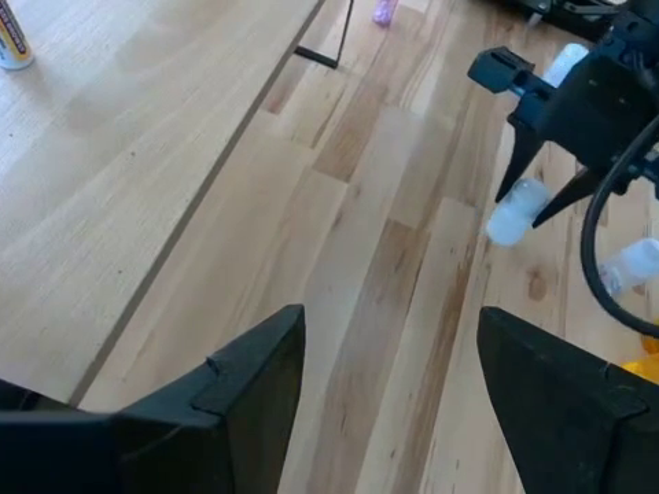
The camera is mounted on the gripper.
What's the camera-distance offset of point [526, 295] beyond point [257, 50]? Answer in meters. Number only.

0.12

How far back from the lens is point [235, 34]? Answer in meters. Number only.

0.28

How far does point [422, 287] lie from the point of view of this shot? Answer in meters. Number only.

0.38

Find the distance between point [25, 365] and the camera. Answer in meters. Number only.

0.18

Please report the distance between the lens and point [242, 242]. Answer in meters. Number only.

0.38

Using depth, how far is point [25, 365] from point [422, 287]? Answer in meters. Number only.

0.29

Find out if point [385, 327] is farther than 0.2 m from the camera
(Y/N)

Y.

